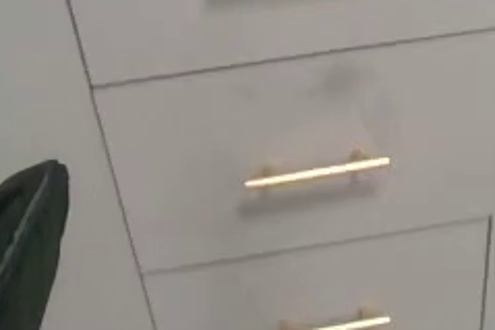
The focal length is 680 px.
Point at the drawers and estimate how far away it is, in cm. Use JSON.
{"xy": [311, 133], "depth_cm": 68.4}
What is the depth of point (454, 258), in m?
0.800
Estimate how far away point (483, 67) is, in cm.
68.0
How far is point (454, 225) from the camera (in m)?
0.775
